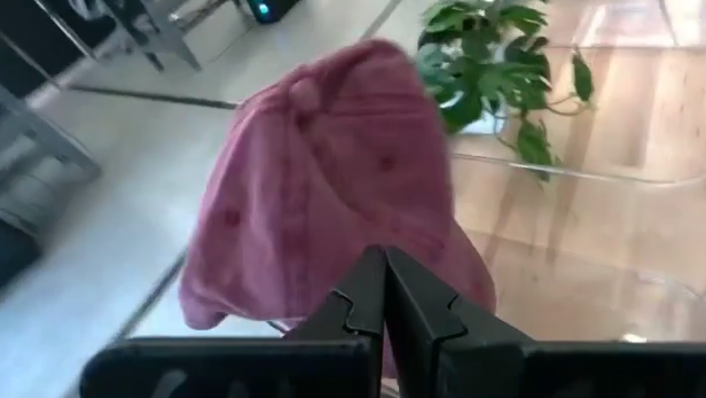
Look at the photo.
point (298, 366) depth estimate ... 0.034 metres.
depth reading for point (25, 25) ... 2.520 metres.
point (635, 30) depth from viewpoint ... 0.445 metres.
